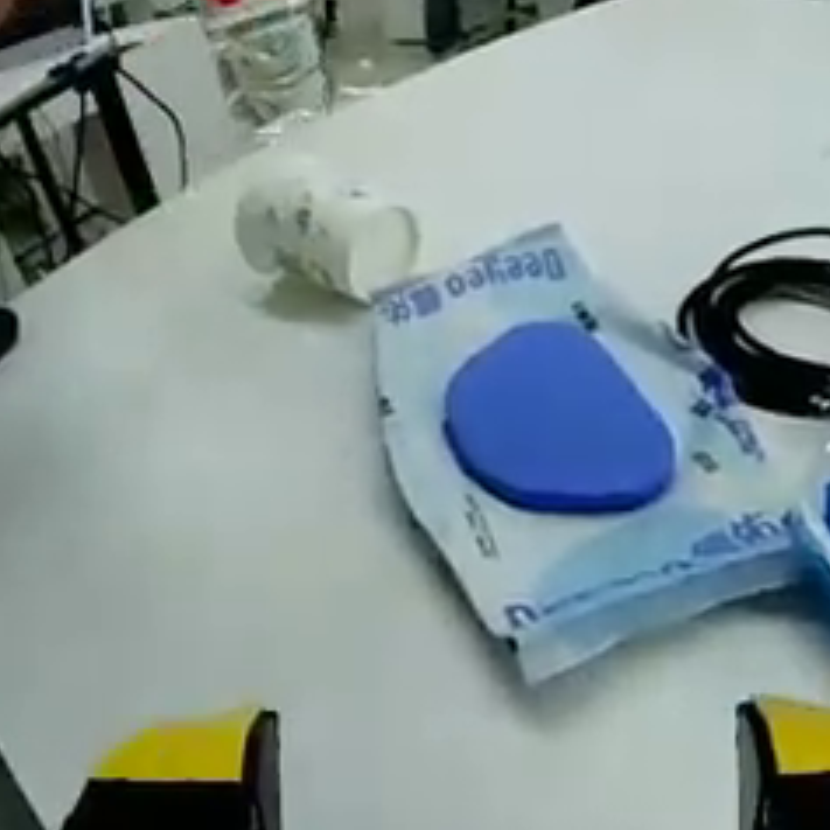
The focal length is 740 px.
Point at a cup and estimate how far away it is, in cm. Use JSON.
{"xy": [320, 229], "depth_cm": 34.8}
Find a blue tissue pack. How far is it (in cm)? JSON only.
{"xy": [590, 572], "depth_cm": 22.1}
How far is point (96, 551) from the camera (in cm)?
26.5
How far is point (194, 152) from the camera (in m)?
1.906
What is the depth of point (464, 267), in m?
0.345
